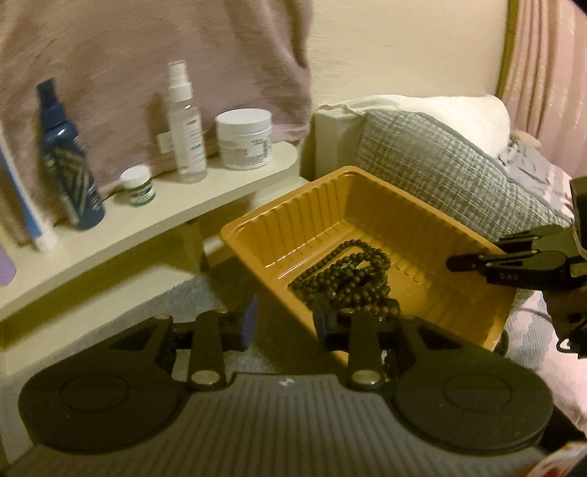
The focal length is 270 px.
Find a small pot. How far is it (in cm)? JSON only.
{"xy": [137, 185], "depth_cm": 23.4}
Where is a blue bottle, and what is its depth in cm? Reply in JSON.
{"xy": [69, 169], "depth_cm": 17.9}
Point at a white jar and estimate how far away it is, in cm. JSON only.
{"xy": [243, 139], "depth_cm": 27.3}
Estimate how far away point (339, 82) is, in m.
0.447
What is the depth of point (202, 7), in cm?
20.2
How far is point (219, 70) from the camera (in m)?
0.262
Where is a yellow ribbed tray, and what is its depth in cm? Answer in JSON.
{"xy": [294, 224], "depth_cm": 31.6}
